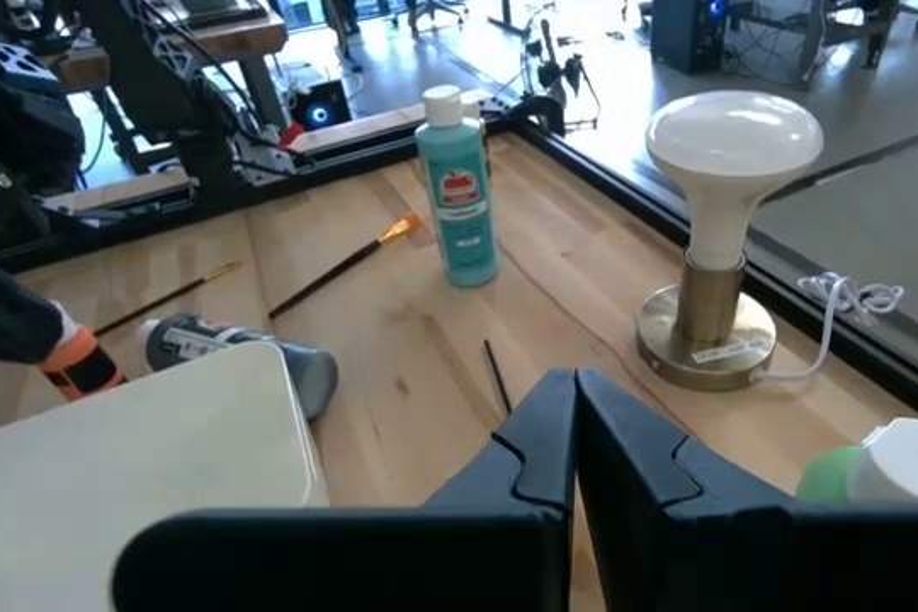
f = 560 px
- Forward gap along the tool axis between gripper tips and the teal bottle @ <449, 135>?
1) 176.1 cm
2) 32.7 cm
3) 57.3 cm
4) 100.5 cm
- 2)
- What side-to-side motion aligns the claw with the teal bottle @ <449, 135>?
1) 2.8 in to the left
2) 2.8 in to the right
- 1)
